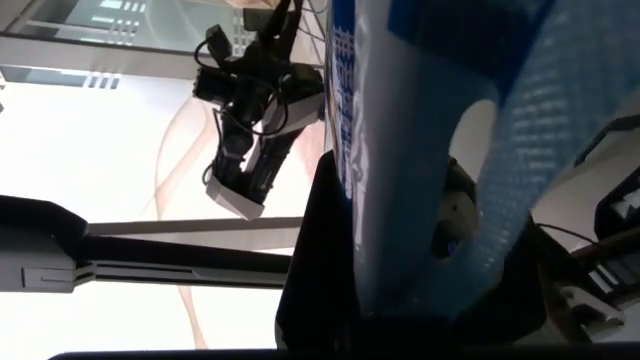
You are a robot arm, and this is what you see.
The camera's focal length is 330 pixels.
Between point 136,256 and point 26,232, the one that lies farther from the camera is point 136,256.
